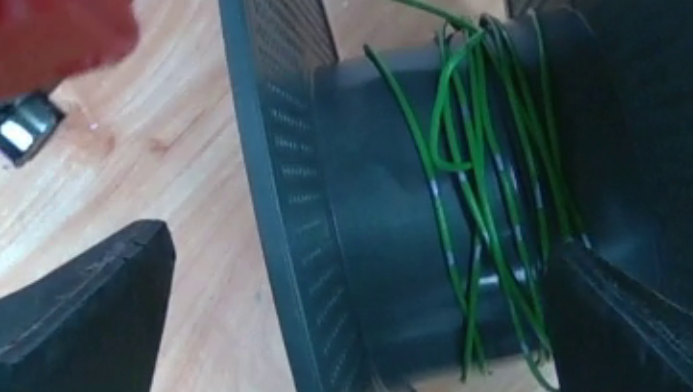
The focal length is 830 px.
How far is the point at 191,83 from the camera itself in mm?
314

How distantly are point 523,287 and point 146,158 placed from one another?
0.603ft

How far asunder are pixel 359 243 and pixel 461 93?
38 mm

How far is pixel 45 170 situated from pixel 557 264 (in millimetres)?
236

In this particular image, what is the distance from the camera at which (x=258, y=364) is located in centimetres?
30.8

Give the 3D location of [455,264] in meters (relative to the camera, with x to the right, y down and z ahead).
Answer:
(0.022, 0.014, 0.171)

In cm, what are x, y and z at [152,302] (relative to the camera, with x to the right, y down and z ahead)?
(-3.2, 1.8, 14.1)

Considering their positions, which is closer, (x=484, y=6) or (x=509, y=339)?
(x=509, y=339)

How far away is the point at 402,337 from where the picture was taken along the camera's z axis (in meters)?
0.177

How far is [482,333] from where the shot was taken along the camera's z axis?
17.9 centimetres

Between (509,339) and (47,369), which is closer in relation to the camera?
(47,369)

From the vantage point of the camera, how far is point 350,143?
174 mm

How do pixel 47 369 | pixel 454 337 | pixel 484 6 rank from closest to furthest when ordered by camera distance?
pixel 47 369 → pixel 454 337 → pixel 484 6

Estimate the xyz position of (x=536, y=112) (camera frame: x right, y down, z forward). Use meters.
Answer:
(0.039, -0.017, 0.171)

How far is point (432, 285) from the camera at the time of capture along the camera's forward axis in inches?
6.83

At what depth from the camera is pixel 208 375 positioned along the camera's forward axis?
310 millimetres

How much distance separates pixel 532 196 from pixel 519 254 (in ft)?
0.040

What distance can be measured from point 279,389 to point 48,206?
0.111 metres

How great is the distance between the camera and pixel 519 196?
0.555 feet

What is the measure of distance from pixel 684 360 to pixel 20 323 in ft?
0.245

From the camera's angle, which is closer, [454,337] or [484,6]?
[454,337]

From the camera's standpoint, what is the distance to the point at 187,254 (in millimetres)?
312

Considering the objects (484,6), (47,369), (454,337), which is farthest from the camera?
(484,6)
